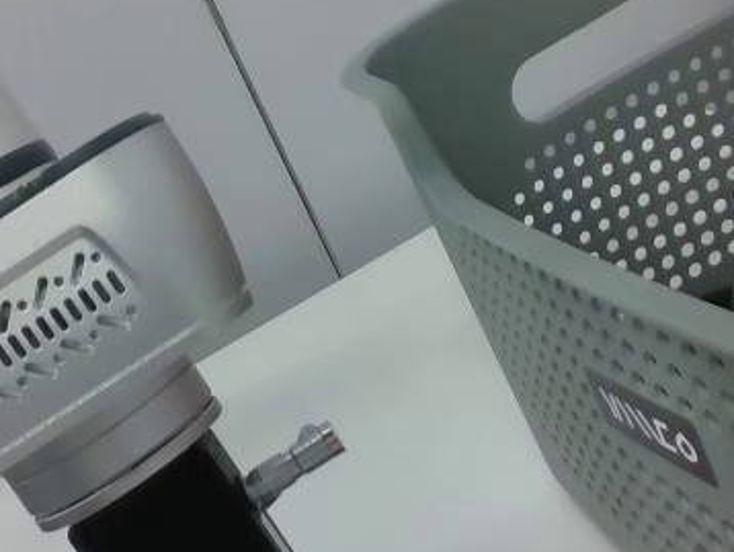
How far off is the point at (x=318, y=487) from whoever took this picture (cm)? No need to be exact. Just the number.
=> 58
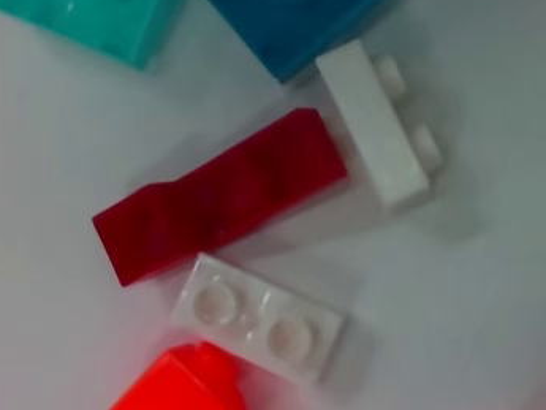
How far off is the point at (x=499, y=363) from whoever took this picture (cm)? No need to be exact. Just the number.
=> 19
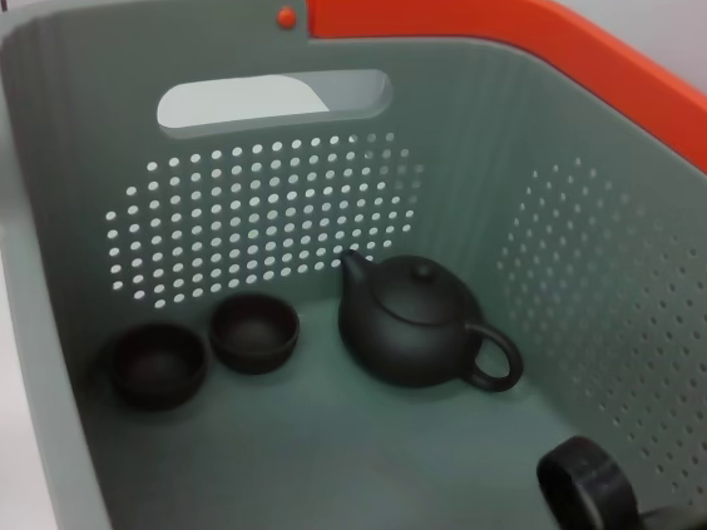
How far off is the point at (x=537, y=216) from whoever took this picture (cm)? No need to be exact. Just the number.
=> 40
